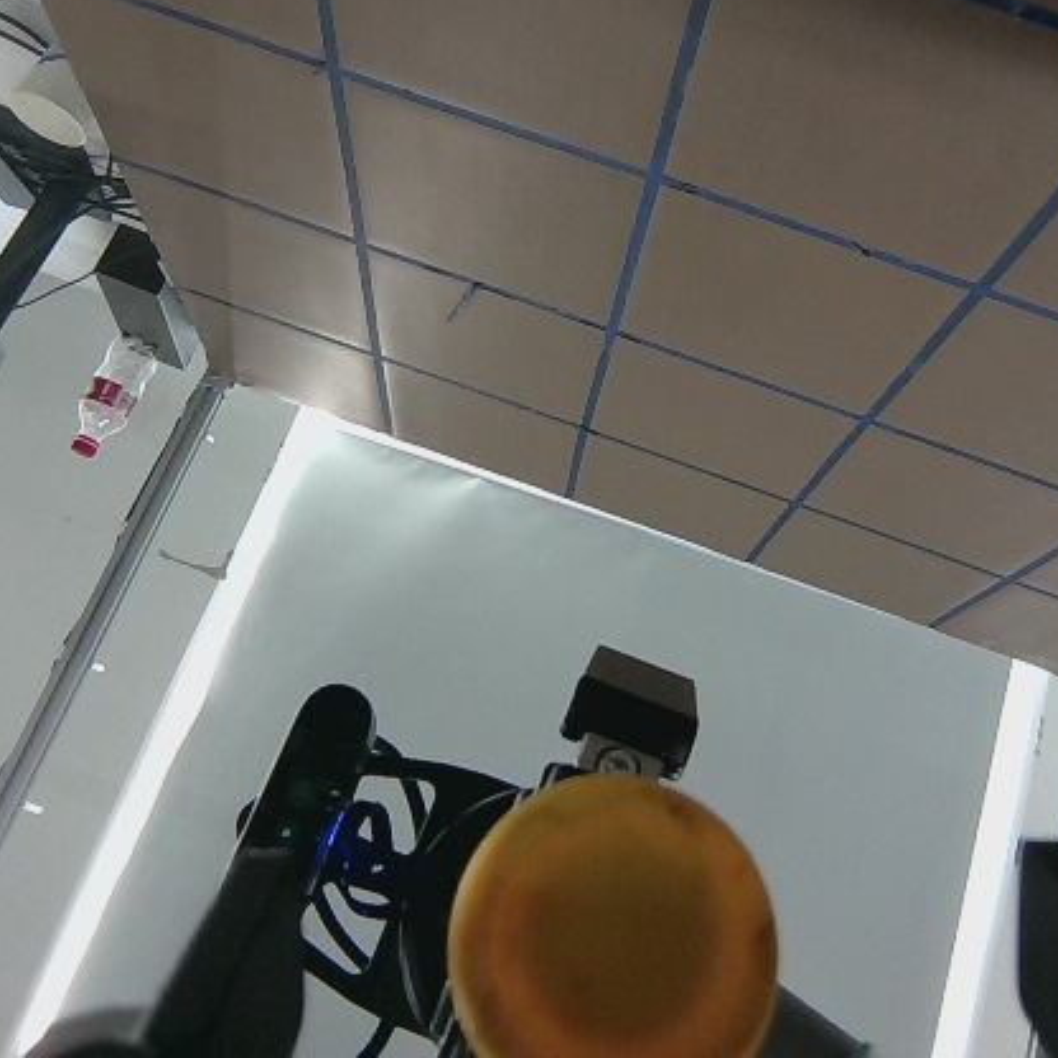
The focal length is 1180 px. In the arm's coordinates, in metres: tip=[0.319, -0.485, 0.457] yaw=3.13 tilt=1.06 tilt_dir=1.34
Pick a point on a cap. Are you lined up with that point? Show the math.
Cap: pixel (619, 921)
Spot straight below the gripper: above the image
Error right in the image ≈ -0.003 m
Error up in the image ≈ -0.001 m
Image right, in the arm's axes = (cos(yaw), sin(yaw)) = (cos(3.13), sin(3.13)) = (-1.000, 0.012)
Image up, in the arm's axes = (-sin(yaw), cos(yaw)) = (-0.012, -1.000)
Move = error right × image right + error up × image up = -0.003 × (-1.000, 0.012) + (-0.001) × (-0.012, -1.000) = (0.003, 0.001) m
Goal = tip + move = (0.319, -0.485) + (0.003, 0.001) = (0.322, -0.484) m
Distance to move = √(0.003² + 0.001²) = 0.003 m
Lined up (within 0.02 m)? 0.003 < 0.02, so yes
